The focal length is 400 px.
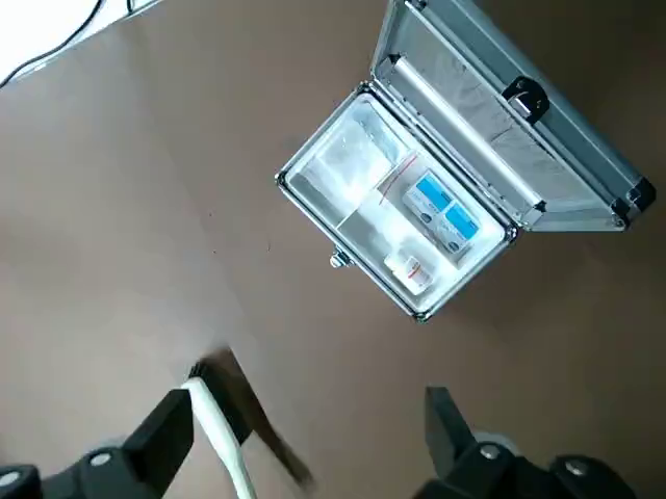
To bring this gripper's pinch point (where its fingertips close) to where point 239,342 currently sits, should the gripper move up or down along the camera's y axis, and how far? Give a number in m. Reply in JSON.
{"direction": "down", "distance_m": 0.089}

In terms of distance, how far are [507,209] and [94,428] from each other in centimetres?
73.4

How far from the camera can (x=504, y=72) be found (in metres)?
0.288

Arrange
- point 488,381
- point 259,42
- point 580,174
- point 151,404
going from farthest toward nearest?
point 151,404, point 488,381, point 259,42, point 580,174

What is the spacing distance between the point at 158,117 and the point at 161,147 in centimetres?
4.2

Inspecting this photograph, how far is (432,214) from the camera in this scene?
49.0 centimetres

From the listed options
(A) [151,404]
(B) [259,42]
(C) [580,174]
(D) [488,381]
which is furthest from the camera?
(A) [151,404]

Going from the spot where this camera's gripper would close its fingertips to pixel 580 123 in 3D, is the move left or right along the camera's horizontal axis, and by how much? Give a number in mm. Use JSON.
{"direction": "right", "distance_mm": 187}

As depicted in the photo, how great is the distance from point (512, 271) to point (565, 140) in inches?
12.65

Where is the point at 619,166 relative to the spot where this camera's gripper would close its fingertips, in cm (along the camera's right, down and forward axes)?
(21.8, -11.7, 13.7)

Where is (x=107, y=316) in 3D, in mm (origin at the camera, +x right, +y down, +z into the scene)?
(-365, 105, 645)

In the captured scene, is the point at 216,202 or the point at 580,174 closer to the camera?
the point at 580,174

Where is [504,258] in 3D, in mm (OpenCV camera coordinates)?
(244, 10, 578)

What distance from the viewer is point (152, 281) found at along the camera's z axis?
0.629m

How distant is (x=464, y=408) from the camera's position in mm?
621

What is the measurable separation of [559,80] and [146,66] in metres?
0.575

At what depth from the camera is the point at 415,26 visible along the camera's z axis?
1.089 feet

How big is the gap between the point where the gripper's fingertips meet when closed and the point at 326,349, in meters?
0.478

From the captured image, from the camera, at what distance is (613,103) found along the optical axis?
533 mm

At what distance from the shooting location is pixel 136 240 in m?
0.621

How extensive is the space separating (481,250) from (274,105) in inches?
13.57

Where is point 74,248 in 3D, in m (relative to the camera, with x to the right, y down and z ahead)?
(-0.410, -0.004, 0.631)

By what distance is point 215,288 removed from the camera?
623 mm

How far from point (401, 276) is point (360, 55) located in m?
0.309

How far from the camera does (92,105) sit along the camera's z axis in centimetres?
59.3

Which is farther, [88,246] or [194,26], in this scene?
[88,246]
